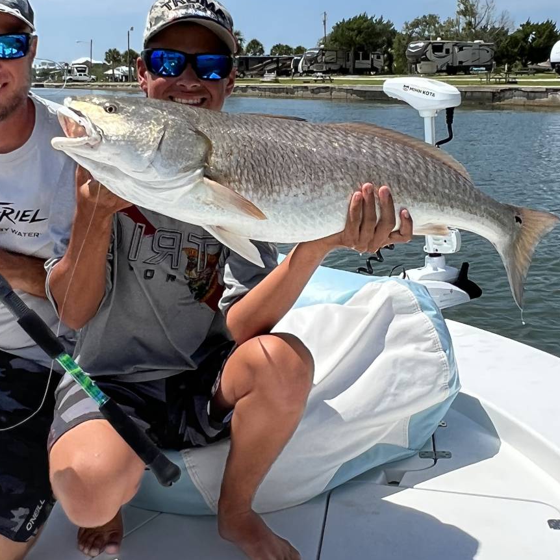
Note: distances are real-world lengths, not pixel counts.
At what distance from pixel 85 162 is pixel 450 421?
231 centimetres

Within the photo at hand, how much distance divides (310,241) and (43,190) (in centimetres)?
113

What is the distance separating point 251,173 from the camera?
105 inches

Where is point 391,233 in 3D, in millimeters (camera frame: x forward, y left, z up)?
(2852, -417, 177)

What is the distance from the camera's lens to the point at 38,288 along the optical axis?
9.81 ft

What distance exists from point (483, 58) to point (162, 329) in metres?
78.7

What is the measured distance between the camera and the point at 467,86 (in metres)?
53.1

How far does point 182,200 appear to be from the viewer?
253cm

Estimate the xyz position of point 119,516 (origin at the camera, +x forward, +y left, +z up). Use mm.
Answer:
(3036, 631, -919)

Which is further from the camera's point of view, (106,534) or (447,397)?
(447,397)

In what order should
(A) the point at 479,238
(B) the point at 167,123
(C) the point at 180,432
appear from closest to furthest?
1. (B) the point at 167,123
2. (C) the point at 180,432
3. (A) the point at 479,238

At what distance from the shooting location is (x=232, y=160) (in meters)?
2.64

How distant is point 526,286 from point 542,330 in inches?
77.7

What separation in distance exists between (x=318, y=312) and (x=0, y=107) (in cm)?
173

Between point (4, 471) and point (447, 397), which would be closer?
point (4, 471)

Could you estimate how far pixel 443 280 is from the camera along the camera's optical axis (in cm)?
566

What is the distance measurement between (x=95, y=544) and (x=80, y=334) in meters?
0.78

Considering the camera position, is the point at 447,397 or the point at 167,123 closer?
the point at 167,123

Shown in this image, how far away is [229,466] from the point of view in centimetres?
288

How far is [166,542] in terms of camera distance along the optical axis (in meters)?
2.97

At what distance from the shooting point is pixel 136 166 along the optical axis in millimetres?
2438

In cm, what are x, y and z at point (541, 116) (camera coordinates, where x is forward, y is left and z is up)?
(3936, -1361, 853)

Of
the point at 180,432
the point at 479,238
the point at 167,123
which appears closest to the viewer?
the point at 167,123
